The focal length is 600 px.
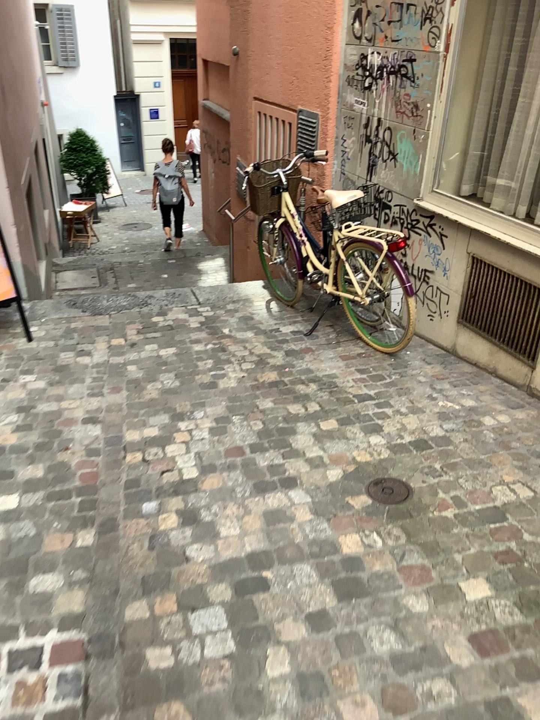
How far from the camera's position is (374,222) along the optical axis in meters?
4.11

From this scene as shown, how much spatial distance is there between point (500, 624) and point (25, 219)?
4.14 metres

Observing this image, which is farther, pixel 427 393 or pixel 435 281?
pixel 435 281

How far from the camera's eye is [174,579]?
1.97 m

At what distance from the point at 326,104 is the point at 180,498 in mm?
3168

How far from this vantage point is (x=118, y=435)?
2.82 meters

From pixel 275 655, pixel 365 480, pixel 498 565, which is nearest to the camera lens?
pixel 275 655

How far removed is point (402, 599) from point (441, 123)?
2.80 m

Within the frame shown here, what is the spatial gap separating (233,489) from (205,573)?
48 cm

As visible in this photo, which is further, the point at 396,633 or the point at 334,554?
the point at 334,554

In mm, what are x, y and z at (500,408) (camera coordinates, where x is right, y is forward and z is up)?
(1145, 2957, -275)

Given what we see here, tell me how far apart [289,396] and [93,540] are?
133 cm

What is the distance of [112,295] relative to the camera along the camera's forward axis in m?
4.80

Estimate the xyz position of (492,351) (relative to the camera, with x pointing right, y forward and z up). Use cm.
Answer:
(123, 330, 0)

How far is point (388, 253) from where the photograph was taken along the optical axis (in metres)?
3.36

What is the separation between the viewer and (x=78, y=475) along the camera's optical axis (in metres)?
2.52

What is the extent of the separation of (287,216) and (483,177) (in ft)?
4.21

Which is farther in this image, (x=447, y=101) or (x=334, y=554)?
(x=447, y=101)

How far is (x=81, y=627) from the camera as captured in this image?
1802 mm

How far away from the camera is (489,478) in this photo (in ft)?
7.93

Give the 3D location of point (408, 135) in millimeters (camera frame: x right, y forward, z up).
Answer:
(840, 3617, 1312)

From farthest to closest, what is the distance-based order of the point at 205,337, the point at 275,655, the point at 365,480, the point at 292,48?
the point at 292,48, the point at 205,337, the point at 365,480, the point at 275,655

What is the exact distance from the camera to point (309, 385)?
3.28 m
